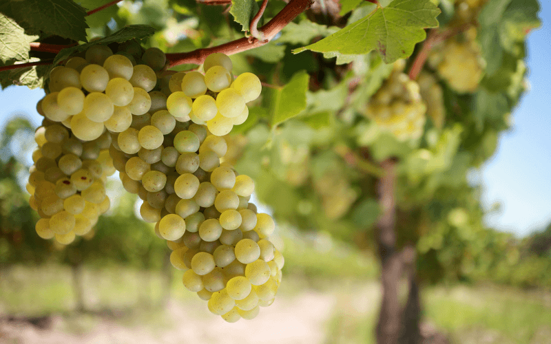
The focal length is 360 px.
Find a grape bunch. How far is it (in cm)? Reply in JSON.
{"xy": [68, 181], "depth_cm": 18.2}
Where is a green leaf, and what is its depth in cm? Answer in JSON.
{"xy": [108, 40], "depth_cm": 16.7}
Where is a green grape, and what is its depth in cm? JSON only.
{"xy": [85, 127], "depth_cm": 15.2}
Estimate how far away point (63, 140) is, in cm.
19.1
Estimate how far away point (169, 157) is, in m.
0.172
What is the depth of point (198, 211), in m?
0.175
